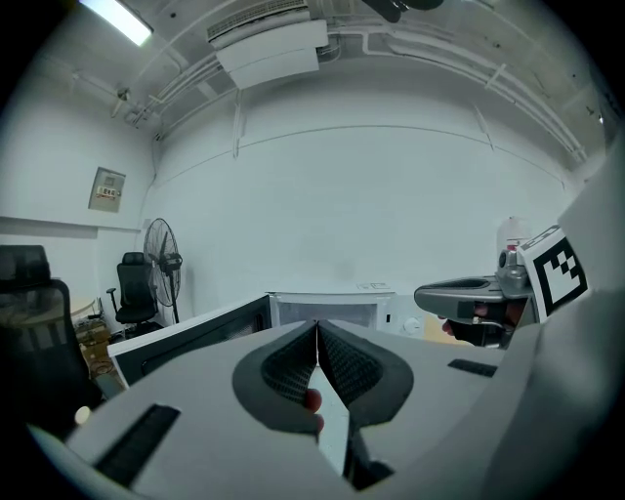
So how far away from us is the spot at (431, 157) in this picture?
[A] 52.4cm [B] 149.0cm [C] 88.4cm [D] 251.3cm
[C]
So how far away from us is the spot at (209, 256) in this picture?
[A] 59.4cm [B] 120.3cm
[B]
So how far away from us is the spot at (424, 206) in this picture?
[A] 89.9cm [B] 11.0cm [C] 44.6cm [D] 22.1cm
[A]
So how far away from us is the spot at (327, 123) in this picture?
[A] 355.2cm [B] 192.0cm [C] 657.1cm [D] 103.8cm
[D]
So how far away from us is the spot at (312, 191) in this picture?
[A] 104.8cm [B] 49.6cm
[A]
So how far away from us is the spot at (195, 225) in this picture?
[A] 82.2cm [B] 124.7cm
[B]
